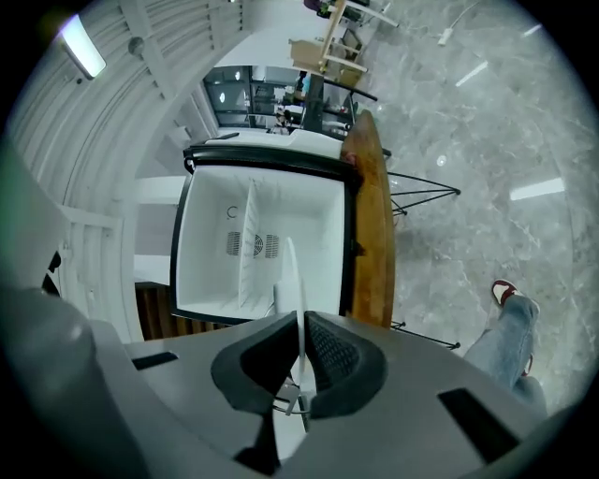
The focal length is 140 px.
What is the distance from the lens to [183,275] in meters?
0.410

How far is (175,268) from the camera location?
0.390 meters
